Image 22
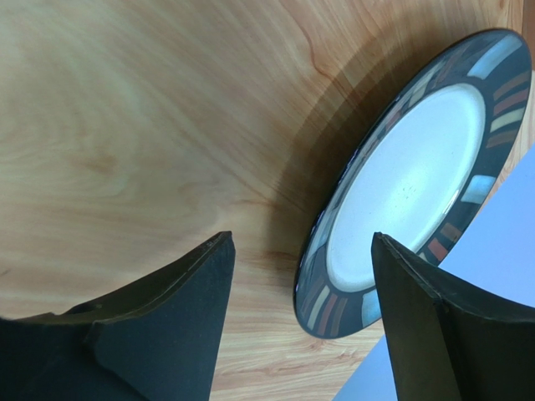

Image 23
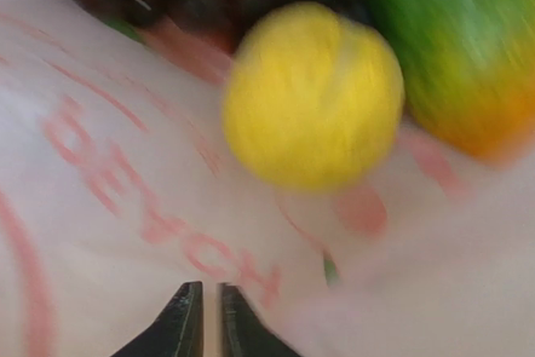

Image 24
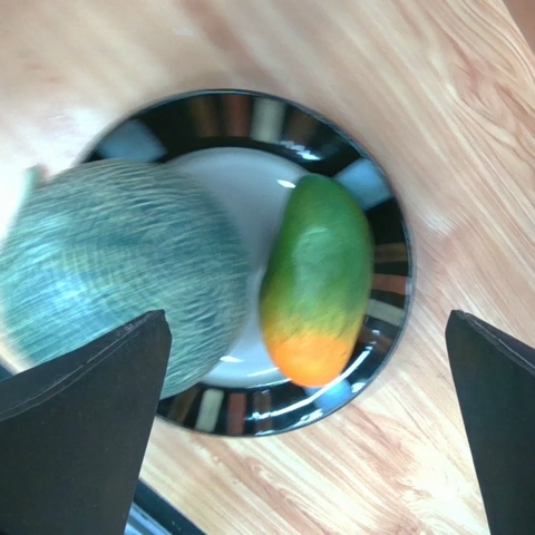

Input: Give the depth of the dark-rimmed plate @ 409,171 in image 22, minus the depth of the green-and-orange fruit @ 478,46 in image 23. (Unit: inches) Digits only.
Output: 2.1
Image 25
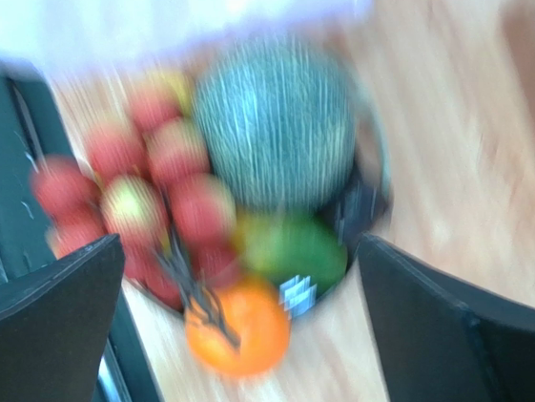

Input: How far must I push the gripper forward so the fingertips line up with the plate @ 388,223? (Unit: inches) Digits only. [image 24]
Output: 4.8
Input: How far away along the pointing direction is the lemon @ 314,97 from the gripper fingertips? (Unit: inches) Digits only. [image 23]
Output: 2.0
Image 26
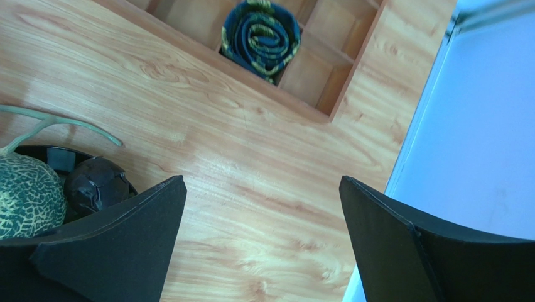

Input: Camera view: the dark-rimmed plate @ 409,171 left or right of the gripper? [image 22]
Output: right
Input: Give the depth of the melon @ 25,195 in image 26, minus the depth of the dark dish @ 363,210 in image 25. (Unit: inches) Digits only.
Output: -3.2
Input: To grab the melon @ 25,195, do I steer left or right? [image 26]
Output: left
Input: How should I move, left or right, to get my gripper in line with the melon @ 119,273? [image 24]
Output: left
